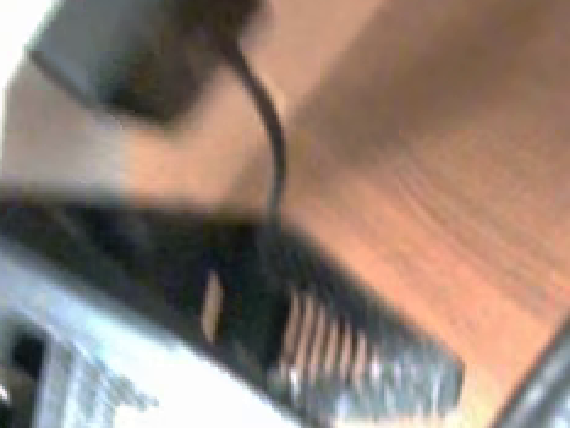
I'd like to know the distance between the point at (495, 394) and the point at (287, 365). I need it in cm. Format: JSON
Answer: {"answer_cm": 33.0}
does the point at (495, 394) sit closer to the lens than the point at (392, 182) does
Format: JSON
Answer: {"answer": true}
Find the depth of the point at (456, 419). I need it in cm. Format: JSON
Answer: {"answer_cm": 53.1}
camera to the point at (287, 365) distance pls
I need it in cm. Format: JSON
Answer: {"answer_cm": 22.8}
the point at (343, 30) or the point at (505, 23) nearer to camera
Format: JSON
Answer: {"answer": "point at (505, 23)"}
